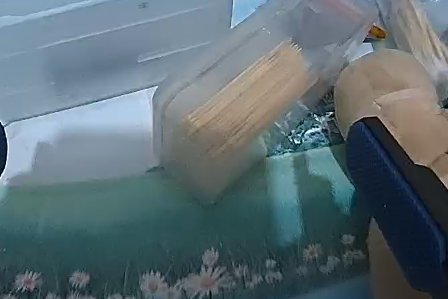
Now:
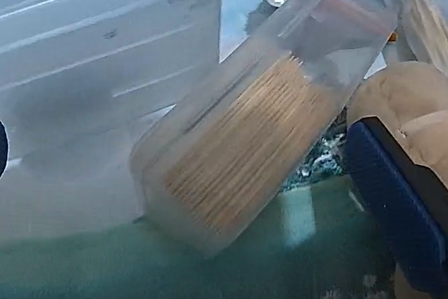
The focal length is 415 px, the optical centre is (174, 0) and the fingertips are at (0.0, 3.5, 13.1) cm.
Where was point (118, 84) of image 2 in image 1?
[145, 50]
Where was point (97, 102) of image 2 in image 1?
[125, 65]
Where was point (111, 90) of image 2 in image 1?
[138, 56]
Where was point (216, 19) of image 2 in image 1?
[229, 3]
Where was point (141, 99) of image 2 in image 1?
[163, 65]
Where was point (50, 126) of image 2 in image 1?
[83, 83]
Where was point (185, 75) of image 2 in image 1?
[201, 49]
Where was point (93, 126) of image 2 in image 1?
[119, 86]
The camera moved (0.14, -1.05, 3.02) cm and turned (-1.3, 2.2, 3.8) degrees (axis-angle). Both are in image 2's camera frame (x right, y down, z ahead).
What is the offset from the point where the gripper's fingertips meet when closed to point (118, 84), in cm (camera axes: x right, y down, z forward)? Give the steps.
In image 1: (145, 50)
Lens distortion: small
Without the rotation = (145, 50) rotated by (1.3, -2.2, -3.8) degrees = (132, 43)
Parallax in y = 43 - 84 = -41 px
Pixels from centre = 43 - 0 = 43 px
Depth = (focal length * move down - pixels from centre * move ahead) / parallax = (415 * (-1.05) - 43 * 3.02) / (-41) = (-435.75 - 129.86) / (-41) = -565.61 / (-41) = 13.8 cm
Right of the camera = (x - centre x) * depth / focal length = (118 - 174) * 13.8 / 415 = -1.9 cm
Down from the camera = (y - centre y) * depth / focal length = (84 - 0) * 13.8 / 415 = 2.8 cm
From the fingertips = (right, down, depth) - fingertips = (-1.9, 2.8, 13.8) - (0.0, 3.5, 13.1) = (-1.9, -0.7, 0.7) cm
If I closed now, would that point be between the fingertips? maybe
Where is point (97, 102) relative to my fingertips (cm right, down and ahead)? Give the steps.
In image 1: (125, 65)
Lens distortion: small
Without the rotation = (125, 65) rotated by (1.3, -2.2, -3.8) degrees = (113, 59)
Parallax in y = 59 - 102 = -43 px
Pixels from centre = 59 - 0 = 59 px
Depth = (focal length * move down - pixels from centre * move ahead) / parallax = (415 * (-1.05) - 59 * 3.02) / (-43) = (-435.75 - 178.18) / (-43) = -613.93 / (-43) = 14.3 cm
Right of the camera = (x - centre x) * depth / focal length = (97 - 174) * 14.3 / 415 = -2.7 cm
Down from the camera = (y - centre y) * depth / focal length = (102 - 0) * 14.3 / 415 = 3.5 cm
From the fingertips = (right, down, depth) - fingertips = (-2.7, 3.5, 14.3) - (0.0, 3.5, 13.1) = (-2.7, 0.0, 1.2) cm
If I closed now, would that point be between the fingertips? maybe
